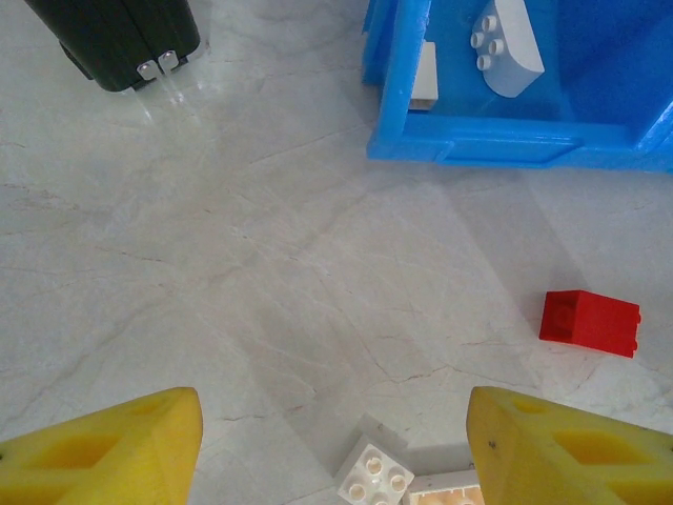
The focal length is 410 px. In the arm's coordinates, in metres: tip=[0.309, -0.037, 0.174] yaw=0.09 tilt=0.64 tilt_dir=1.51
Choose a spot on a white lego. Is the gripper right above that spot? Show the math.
White lego: pixel (369, 478)
Where the gripper would land: (303, 358)
Error right in the picture ≈ 0.035 m
Error up in the picture ≈ -0.062 m
Picture right, in the arm's axes = (cos(yaw), sin(yaw)) = (cos(0.09), sin(0.09)) = (0.996, 0.090)
Picture up, in the arm's axes = (-sin(yaw), cos(yaw)) = (-0.090, 0.996)
Move = error right × picture right + error up × picture up = 0.035 × (0.996, 0.090) + (-0.062) × (-0.090, 0.996) = (0.040, -0.059) m
New position = tip + move = (0.309, -0.037) + (0.040, -0.059) = (0.349, -0.096) m
Length of the move = √(0.040² + (-0.059)²) = 0.071 m
Lined up (within 0.02 m)? 0.071 ≥ 0.02, so no
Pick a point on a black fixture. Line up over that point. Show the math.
Black fixture: pixel (115, 36)
Where the gripper would land: (303, 358)
Error right in the picture ≈ -0.094 m
Error up in the picture ≈ 0.157 m
Picture right, in the arm's axes = (cos(yaw), sin(yaw)) = (cos(0.09), sin(0.09)) = (0.996, 0.090)
Picture up, in the arm's axes = (-sin(yaw), cos(yaw)) = (-0.090, 0.996)
Move = error right × picture right + error up × picture up = -0.094 × (0.996, 0.090) + 0.157 × (-0.090, 0.996) = (-0.108, 0.148) m
New position = tip + move = (0.309, -0.037) + (-0.108, 0.148) = (0.201, 0.111) m
Length of the move = √((-0.108)² + 0.148²) = 0.183 m
Lined up already (within 0.02 m)? 0.183 ≥ 0.02, so no
